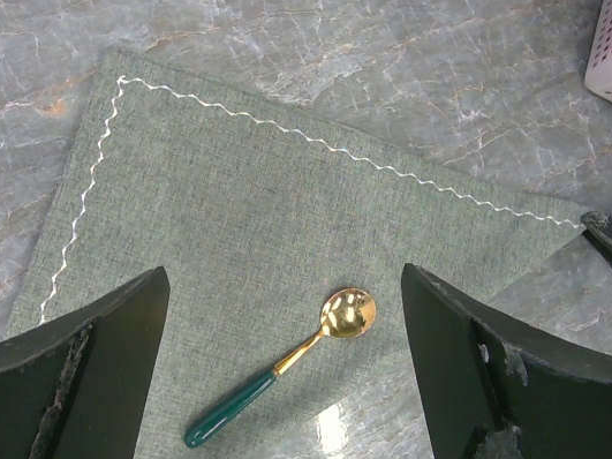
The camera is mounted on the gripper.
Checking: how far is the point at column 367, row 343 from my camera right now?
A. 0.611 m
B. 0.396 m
B
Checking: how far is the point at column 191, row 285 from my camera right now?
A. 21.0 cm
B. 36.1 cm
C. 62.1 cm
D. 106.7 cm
B
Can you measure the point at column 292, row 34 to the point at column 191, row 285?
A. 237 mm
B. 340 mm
A
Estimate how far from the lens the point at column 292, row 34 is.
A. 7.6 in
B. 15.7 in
B
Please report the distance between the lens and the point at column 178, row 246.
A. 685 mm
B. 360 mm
B
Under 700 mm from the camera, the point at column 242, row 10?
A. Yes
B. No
A
